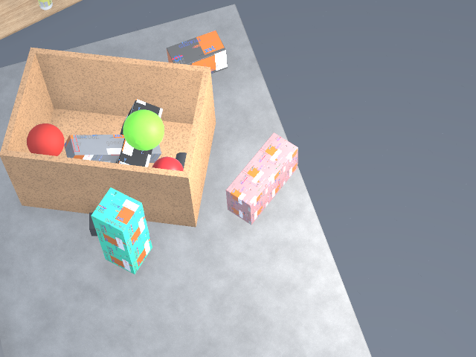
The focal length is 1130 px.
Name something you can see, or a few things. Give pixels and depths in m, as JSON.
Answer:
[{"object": "box", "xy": [200, 52], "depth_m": 2.503}]

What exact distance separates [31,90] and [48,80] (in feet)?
0.294

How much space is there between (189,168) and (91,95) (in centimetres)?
37.9

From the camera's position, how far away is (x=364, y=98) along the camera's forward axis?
3.538 metres

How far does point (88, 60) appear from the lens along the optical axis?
2331 mm

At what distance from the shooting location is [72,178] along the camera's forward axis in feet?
7.437

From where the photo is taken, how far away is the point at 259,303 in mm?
2291

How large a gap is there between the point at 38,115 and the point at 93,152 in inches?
8.31

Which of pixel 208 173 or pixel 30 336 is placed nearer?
pixel 30 336

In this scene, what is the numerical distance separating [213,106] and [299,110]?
1134 millimetres

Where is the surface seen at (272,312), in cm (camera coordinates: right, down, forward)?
(7.0, 27.2, 228.1)

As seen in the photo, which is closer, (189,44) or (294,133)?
(189,44)

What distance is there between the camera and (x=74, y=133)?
2.495m

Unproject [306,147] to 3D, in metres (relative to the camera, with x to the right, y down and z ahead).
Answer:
(0.209, -0.095, 3.461)

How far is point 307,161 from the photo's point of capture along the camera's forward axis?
3437 mm

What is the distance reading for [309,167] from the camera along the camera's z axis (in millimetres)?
3427

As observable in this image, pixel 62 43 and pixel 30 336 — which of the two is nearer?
pixel 30 336

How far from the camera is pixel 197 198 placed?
7.700 ft
